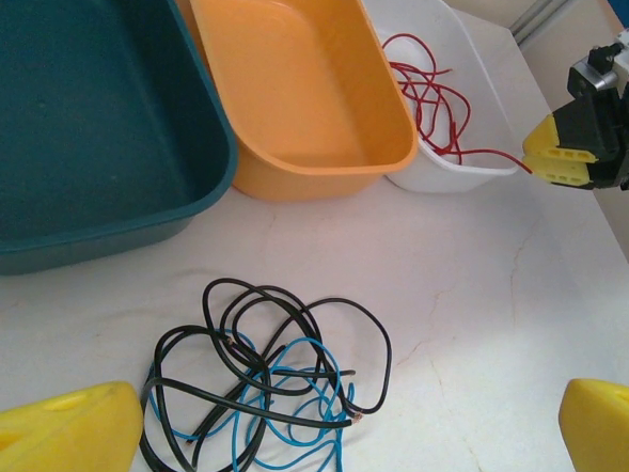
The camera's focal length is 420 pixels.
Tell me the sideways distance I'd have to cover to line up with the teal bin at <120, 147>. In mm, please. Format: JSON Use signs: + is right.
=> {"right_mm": -152}
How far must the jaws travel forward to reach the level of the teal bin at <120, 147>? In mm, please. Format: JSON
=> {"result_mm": 210}
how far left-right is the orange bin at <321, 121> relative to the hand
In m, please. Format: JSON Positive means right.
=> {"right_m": -0.023}
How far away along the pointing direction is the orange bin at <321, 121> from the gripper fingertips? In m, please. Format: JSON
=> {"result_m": 0.330}
